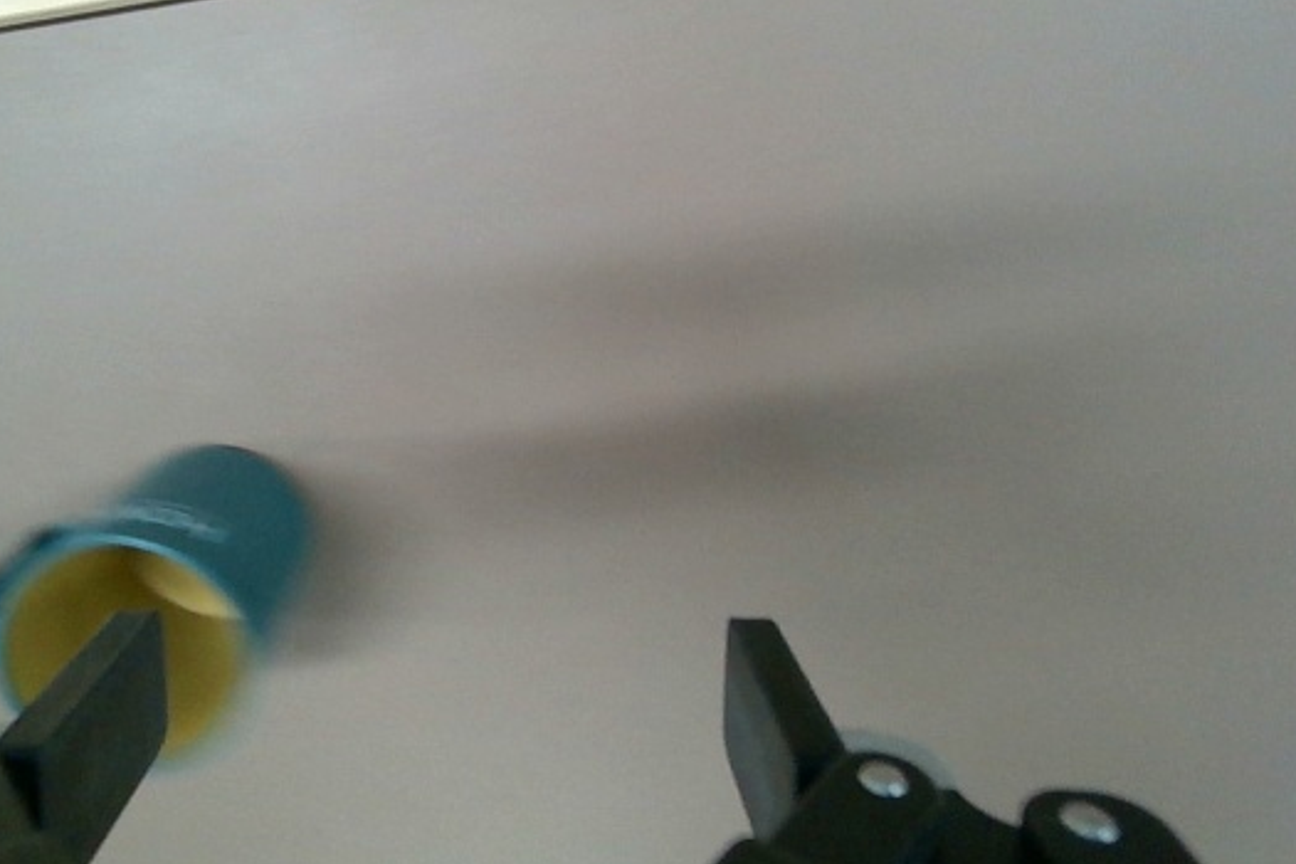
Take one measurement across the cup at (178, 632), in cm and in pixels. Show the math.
Real span ≈ 7.8 cm
Edges: (90, 520), (233, 702)
Span in the image = √((233 - 90)² + (702 - 520)²) = 231 px
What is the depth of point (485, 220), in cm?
37.0
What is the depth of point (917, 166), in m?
0.362
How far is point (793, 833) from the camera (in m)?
0.095
